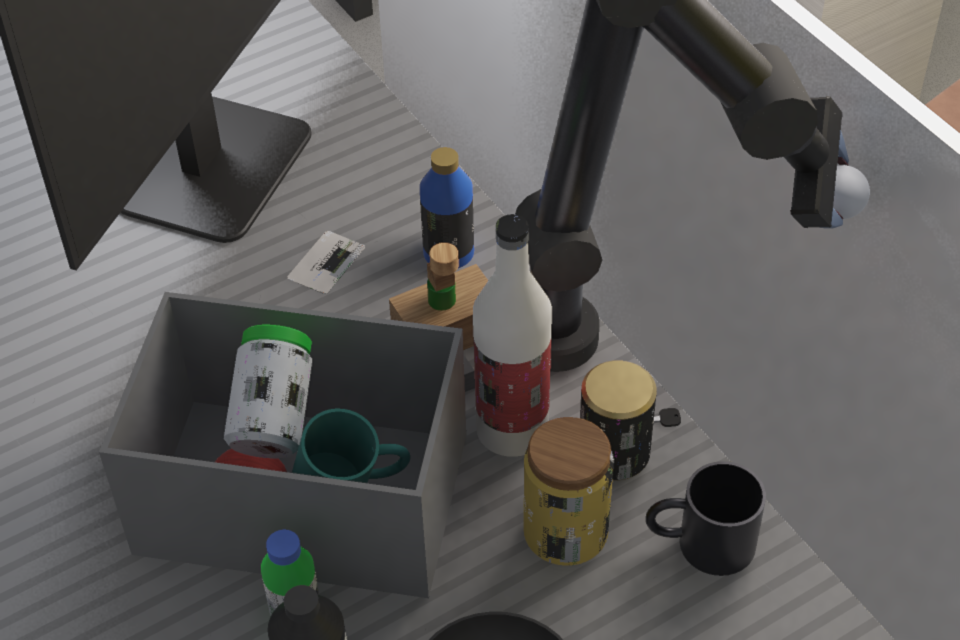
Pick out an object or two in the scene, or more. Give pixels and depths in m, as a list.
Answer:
- bottle (511, 346): 1.562 m
- key (668, 417): 1.720 m

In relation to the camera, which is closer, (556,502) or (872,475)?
(556,502)

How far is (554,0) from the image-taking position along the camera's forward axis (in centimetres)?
219.8

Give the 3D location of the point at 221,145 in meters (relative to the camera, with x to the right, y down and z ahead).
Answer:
(-0.315, -0.213, 1.999)

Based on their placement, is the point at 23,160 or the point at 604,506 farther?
the point at 23,160

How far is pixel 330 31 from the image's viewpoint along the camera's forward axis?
215.5cm

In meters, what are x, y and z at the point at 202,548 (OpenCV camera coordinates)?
(-0.269, 0.221, 1.589)

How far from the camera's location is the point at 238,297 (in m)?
1.847

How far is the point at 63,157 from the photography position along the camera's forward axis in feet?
5.370

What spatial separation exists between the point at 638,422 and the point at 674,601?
0.576 feet

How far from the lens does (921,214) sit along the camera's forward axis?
1699 millimetres

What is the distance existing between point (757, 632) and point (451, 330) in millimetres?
409

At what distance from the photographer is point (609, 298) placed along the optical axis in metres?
2.444

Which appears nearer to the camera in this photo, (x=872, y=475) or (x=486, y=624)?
(x=486, y=624)

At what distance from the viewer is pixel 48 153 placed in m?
1.609

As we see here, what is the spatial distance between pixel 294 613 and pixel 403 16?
1469 millimetres

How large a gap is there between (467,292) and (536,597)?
36.1 centimetres

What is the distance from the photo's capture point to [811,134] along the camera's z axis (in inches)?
58.91
